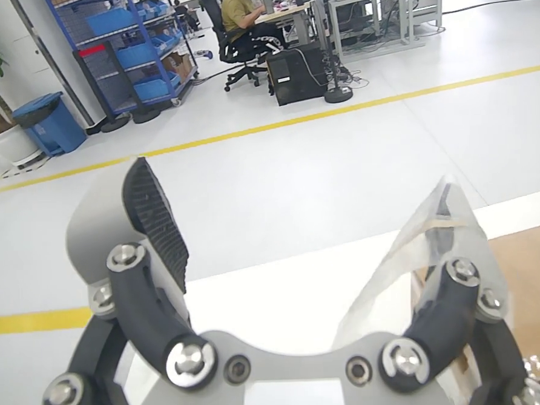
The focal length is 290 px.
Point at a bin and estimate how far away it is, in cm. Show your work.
Location: (45, 118)
Edge pixels: (34, 100), (64, 152)
Size in pixels = sqrt((64 - 34)^2 + (152 - 100)^2) = 60 px
Physical size ≈ 54.3 cm
Depth = focal length * physical size / size in pixels = 290 * 54.3 / 60 = 262.4 cm
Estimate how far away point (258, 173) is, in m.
1.870
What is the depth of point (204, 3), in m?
3.210
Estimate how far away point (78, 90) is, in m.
2.851
